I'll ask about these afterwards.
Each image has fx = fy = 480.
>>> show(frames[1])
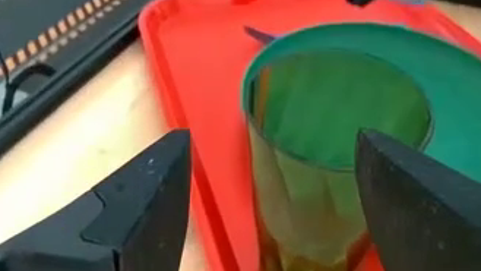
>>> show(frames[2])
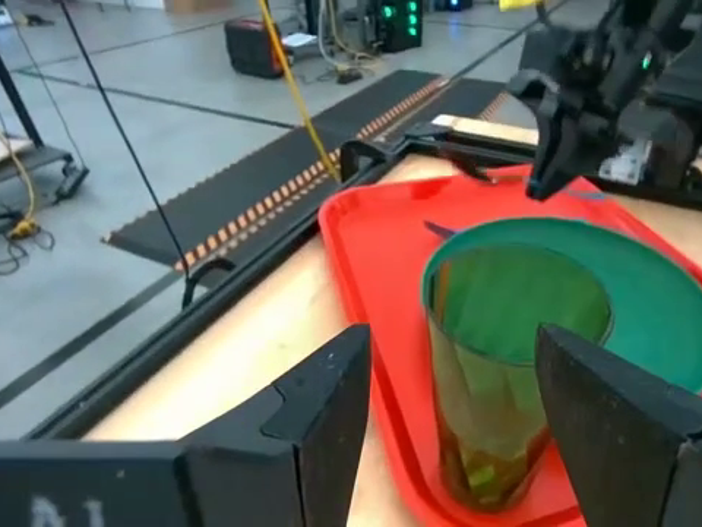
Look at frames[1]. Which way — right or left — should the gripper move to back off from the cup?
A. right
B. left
B
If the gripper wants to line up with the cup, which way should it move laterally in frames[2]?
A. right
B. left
A
